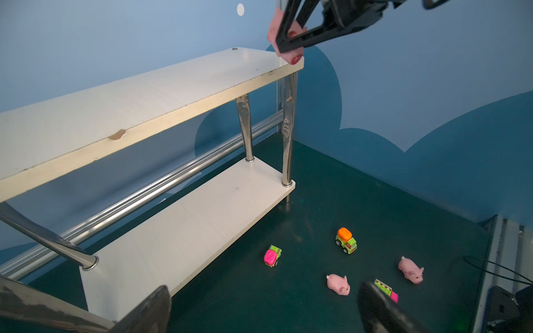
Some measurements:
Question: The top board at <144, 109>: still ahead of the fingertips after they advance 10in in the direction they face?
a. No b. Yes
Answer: a. No

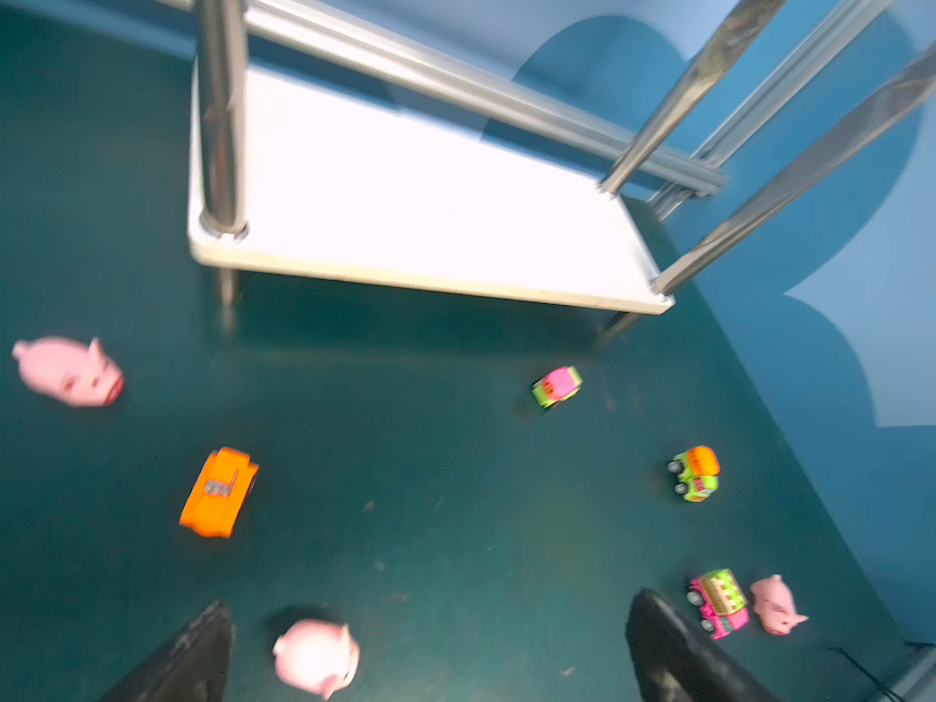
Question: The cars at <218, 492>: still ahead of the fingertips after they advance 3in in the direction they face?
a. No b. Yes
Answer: b. Yes

